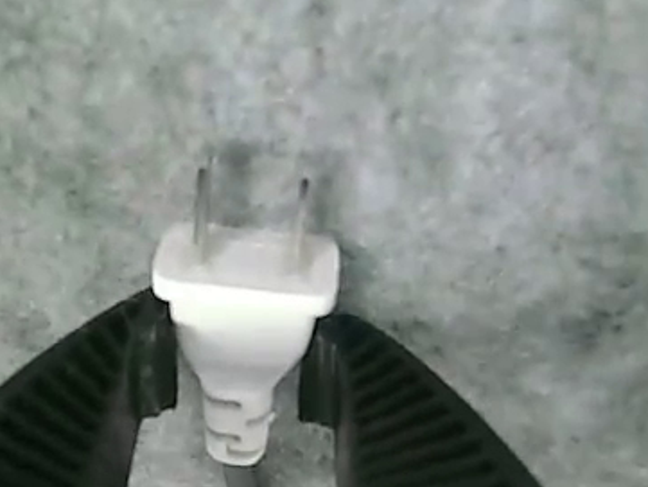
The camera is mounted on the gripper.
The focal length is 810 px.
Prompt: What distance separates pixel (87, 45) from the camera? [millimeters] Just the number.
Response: 116

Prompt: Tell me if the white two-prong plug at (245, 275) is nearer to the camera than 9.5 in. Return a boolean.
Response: True

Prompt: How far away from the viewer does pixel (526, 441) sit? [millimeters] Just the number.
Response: 157

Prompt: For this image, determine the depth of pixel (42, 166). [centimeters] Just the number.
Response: 12

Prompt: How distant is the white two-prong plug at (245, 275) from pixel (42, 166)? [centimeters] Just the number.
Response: 4

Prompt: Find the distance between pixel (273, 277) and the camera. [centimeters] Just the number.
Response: 12

